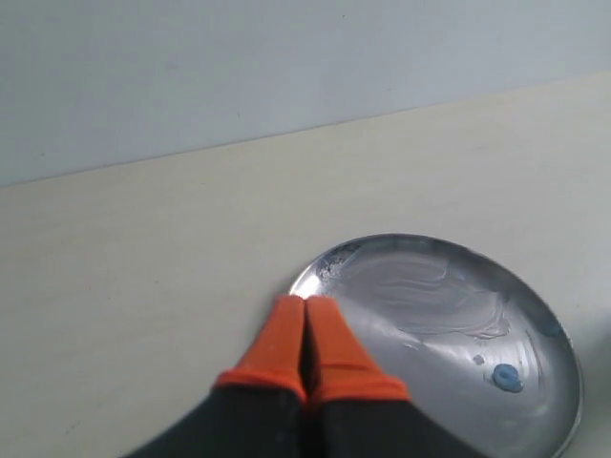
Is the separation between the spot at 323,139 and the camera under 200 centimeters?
Yes.
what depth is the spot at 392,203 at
About 58.3 centimeters.
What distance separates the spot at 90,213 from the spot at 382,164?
About 37.6 centimeters.
